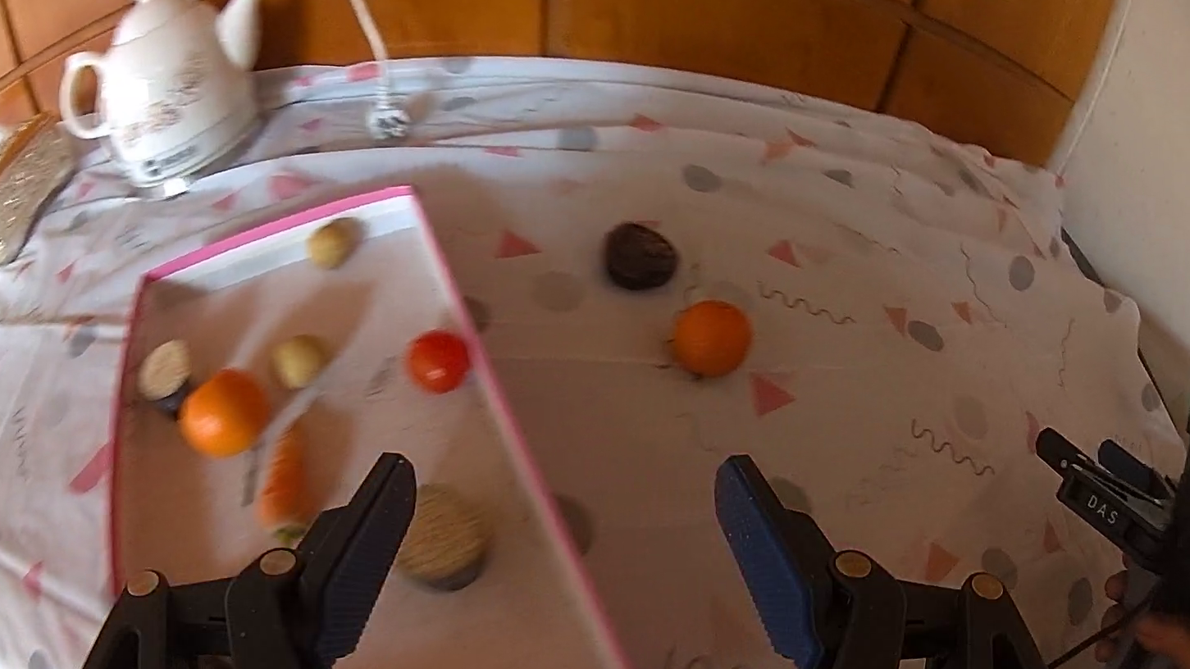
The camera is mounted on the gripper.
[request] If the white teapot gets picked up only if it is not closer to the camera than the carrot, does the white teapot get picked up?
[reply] yes
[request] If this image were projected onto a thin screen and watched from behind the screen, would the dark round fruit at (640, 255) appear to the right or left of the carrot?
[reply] left
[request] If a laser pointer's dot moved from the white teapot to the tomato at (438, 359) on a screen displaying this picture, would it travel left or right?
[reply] right
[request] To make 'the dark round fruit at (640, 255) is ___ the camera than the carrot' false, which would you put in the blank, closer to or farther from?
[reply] closer to
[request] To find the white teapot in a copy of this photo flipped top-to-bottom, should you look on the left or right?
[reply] left
